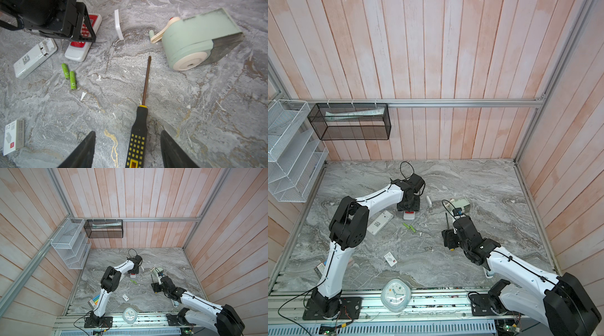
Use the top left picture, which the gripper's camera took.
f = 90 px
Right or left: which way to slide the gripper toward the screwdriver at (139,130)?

Right, I think.

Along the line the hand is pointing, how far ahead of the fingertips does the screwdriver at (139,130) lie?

The screwdriver at (139,130): 1.3 in.

